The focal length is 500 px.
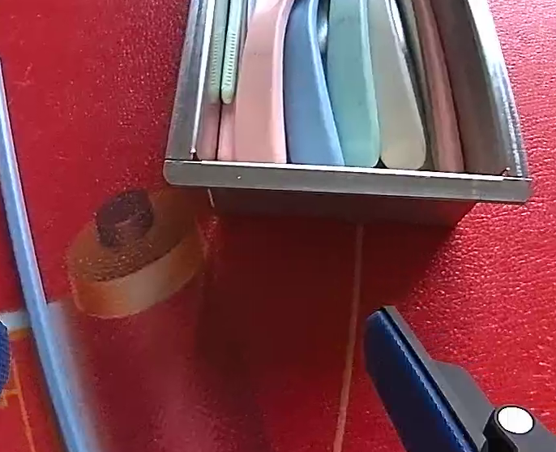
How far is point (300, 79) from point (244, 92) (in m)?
0.02

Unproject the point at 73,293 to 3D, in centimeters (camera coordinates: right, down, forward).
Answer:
(-6.6, 2.3, 15.3)

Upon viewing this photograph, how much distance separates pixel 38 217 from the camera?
0.16 m

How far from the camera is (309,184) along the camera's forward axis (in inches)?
4.81

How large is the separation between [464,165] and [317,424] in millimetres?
92

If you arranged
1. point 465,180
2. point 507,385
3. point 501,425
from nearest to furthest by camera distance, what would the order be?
point 501,425 < point 465,180 < point 507,385

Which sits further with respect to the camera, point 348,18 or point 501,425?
point 348,18

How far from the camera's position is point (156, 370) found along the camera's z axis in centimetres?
14.5

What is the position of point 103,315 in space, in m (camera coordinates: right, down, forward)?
(-0.055, 0.029, 0.150)

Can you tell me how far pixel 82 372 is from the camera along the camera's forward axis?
144 mm

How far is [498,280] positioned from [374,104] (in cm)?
7.1

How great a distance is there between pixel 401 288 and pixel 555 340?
0.197 ft

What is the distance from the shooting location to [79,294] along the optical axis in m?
0.15

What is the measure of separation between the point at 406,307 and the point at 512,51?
0.392 feet

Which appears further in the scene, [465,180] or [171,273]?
[171,273]

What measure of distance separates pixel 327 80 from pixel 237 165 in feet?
0.18

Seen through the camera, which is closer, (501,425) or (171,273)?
(501,425)

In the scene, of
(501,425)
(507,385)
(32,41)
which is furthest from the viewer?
(32,41)

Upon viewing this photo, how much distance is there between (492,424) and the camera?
0.08m

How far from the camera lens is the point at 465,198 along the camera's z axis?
0.12 m

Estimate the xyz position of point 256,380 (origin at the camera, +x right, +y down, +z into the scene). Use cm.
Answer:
(-0.5, 4.6, 14.5)

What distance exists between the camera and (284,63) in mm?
160

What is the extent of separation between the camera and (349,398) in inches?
5.66
